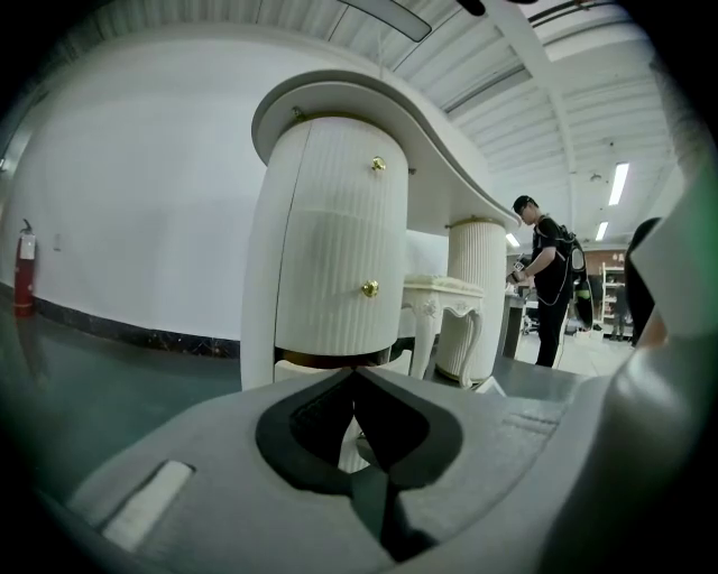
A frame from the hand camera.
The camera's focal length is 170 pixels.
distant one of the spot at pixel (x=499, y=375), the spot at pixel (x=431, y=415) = The spot at pixel (x=499, y=375)
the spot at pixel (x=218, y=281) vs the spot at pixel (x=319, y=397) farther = The spot at pixel (x=218, y=281)
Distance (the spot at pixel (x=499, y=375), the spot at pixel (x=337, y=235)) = 103.8 cm
